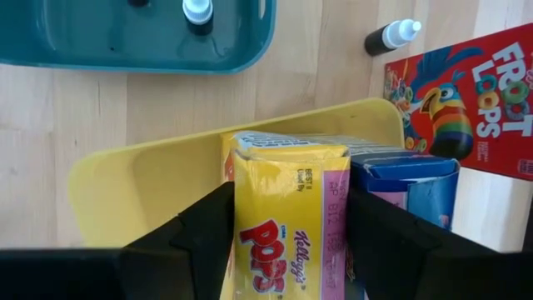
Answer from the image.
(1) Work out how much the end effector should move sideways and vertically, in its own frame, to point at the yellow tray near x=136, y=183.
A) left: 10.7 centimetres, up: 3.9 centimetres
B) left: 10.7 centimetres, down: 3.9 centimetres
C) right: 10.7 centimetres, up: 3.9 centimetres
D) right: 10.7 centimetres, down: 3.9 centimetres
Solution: B)
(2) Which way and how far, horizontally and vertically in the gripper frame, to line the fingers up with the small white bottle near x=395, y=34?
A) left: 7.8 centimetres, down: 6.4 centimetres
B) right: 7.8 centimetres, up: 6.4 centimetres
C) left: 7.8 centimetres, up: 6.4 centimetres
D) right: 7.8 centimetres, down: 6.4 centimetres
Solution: B)
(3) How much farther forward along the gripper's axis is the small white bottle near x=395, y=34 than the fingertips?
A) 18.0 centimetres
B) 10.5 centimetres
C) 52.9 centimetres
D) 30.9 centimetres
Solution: B)
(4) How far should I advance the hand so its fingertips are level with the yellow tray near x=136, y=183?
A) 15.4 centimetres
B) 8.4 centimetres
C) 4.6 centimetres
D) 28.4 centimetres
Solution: B)
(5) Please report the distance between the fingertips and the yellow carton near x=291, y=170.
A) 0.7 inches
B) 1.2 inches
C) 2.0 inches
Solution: B)
